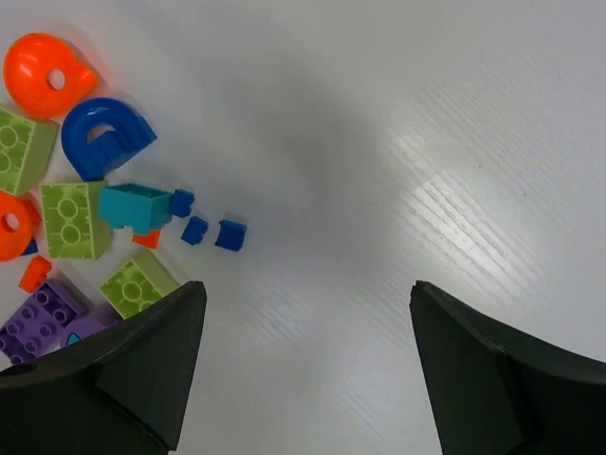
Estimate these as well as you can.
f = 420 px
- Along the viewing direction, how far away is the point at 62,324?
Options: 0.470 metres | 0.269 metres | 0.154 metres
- 0.269 metres
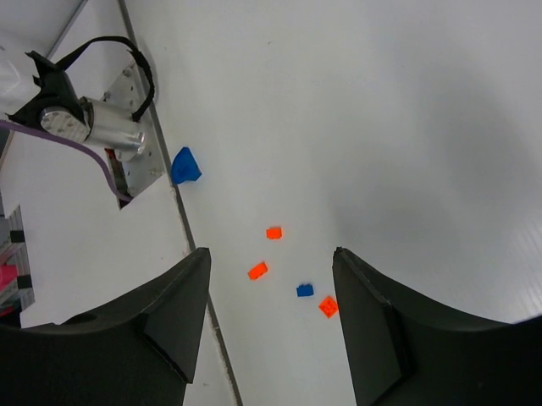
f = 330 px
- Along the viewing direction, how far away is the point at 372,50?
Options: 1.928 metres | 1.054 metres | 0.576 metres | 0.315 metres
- 0.315 metres
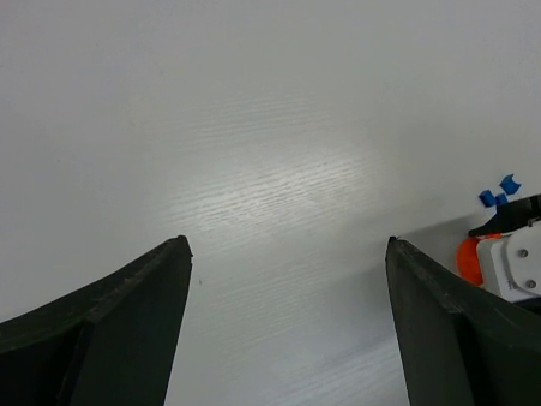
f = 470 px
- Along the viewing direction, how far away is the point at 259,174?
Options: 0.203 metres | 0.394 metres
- 0.394 metres
